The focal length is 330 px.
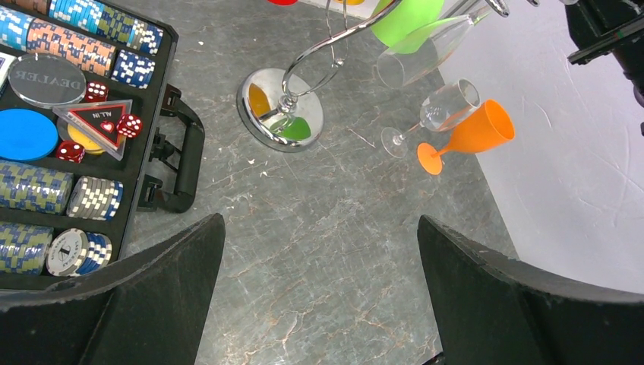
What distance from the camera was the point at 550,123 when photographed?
2.372 ft

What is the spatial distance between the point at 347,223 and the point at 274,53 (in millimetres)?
319

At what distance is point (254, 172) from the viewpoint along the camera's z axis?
0.465m

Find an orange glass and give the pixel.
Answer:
(471,137)

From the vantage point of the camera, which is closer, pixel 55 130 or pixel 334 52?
pixel 55 130

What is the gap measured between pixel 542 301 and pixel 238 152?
43.7 centimetres

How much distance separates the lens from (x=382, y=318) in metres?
0.491

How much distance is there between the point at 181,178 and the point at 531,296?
1.249 ft

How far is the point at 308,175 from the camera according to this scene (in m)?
0.515

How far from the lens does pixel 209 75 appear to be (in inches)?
19.07

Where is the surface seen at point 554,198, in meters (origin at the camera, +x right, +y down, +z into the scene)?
(0.508, 0.034, 0.728)

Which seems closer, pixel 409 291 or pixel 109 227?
pixel 109 227

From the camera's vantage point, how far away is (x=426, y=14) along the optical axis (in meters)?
0.415

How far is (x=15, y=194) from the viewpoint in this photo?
0.267m

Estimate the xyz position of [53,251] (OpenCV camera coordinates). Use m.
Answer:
(-0.234, 0.058, 0.277)

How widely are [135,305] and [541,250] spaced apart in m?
0.880

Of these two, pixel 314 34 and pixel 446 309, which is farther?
pixel 314 34

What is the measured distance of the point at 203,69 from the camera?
0.481 meters
